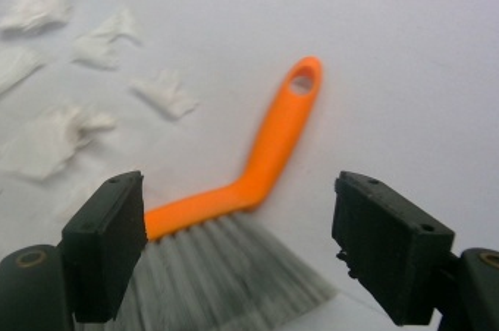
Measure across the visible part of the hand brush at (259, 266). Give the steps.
Physical size ≈ 8.2 cm
Edges: (190, 197), (304, 311)
Size in the image = √((304 - 190)² + (311 - 197)²) = 161 px
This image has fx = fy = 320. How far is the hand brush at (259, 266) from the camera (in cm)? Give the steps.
Distance = focal length · physical size / size in the image = 320 · 8.2 / 161 = 16.3 cm
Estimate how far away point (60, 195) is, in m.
0.195
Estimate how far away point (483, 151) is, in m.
0.194
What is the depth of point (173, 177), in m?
0.197
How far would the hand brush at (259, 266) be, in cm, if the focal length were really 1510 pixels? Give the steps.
Distance = focal length · physical size / size in the image = 1510 · 8.2 / 161 = 76.9 cm
